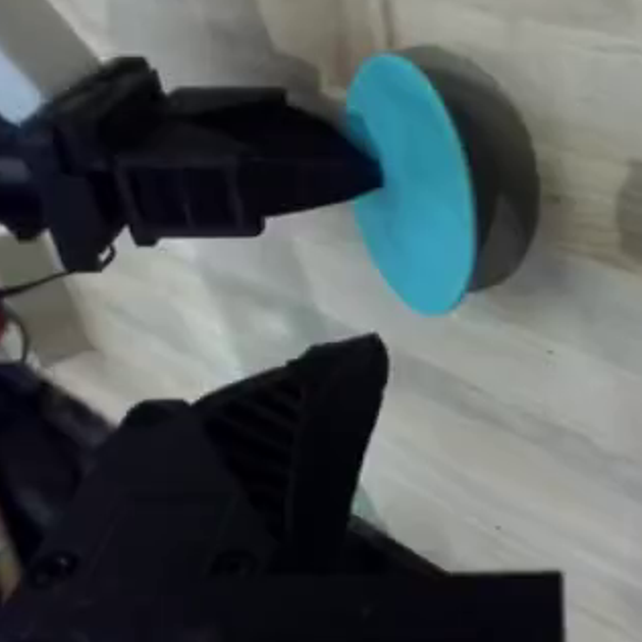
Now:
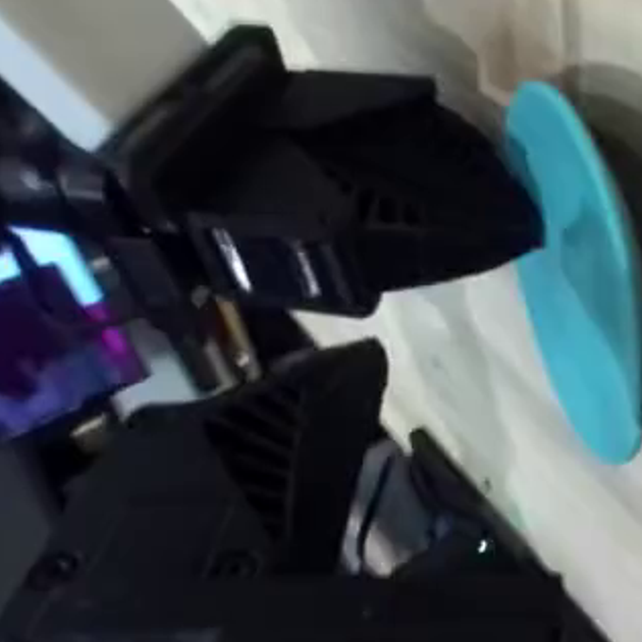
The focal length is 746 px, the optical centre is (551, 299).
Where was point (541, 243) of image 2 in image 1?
[380, 184]
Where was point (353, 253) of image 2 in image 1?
[250, 175]
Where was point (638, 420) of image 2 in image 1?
[470, 245]
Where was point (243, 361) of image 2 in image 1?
out of view
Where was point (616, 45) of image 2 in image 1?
[423, 30]
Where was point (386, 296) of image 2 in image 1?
[222, 329]
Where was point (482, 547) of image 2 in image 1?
hidden
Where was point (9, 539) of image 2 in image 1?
out of view
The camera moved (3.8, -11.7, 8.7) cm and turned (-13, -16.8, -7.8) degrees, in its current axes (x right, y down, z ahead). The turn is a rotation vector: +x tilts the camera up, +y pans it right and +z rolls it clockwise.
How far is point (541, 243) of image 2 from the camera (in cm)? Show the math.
Match in image 1: (380, 184)
Lens distortion: small
With the camera's turn undone = (380, 184) rotated by (13, 16.8, 7.8) degrees = (628, -4)
Parallax in y = -4 − 243 = -247 px
Pixels from centre = -4 − 299 = -303 px
Depth = (focal length × move down − pixels from centre × move ahead) / parallax = (746 × (-11.7) − (-303) × 8.7) / (-247) = (-8728.2 − (-2636.1)) / (-247) = -6092.1 / (-247) = 24.7 cm
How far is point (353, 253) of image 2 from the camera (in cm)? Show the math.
Match in image 1: (250, 175)
Lens distortion: small
With the camera's turn undone = (250, 175) rotated by (13, 16.8, 7.8) degrees = (502, -20)
Parallax in y = -20 − 253 = -273 px
Pixels from centre = -20 − 299 = -319 px
Depth = (focal length × move down − pixels from centre × move ahead) / parallax = (746 × (-11.7) − (-319) × 8.7) / (-273) = (-8728.2 − (-2775.3)) / (-273) = -5952.9 / (-273) = 21.8 cm
